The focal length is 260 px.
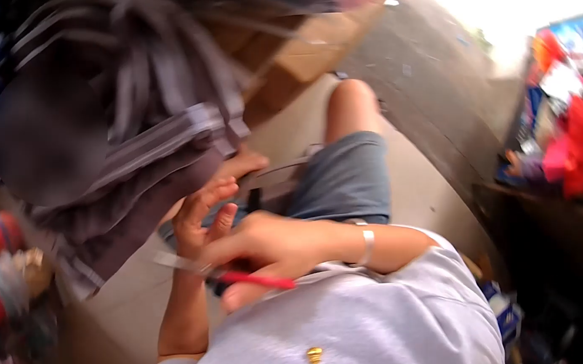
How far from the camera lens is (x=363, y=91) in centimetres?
55.7

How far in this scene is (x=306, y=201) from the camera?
0.51m

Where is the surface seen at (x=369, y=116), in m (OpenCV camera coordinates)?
(0.179, -0.143, 0.552)

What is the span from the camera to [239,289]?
0.637ft

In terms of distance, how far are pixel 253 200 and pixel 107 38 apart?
46.1 cm

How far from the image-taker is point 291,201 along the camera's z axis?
539 mm

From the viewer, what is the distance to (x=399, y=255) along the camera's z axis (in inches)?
11.65

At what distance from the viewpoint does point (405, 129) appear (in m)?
1.04

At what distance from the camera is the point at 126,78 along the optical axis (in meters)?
0.19

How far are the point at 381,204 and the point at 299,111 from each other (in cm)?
60.4

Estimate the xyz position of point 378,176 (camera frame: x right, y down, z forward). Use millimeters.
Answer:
(180, -8, 512)

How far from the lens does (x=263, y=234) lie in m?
0.22

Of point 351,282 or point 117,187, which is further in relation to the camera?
point 351,282

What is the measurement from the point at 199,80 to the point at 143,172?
0.348 feet

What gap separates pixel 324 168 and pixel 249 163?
1.344ft

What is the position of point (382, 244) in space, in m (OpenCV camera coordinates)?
(0.110, 0.073, 0.288)

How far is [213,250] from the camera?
213mm

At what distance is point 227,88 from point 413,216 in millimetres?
1122

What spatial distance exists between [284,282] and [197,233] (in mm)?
115
